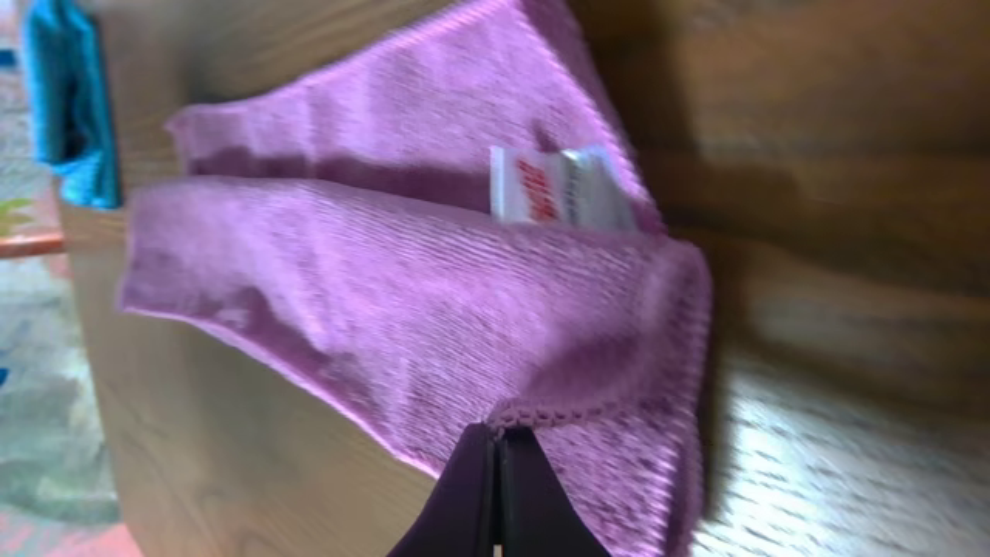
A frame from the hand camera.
Along where the gripper points, the separation between its tips and the cloth at <449, 319> is 2 in.
The lateral correction needed for the cloth at <449, 319> is to the left.
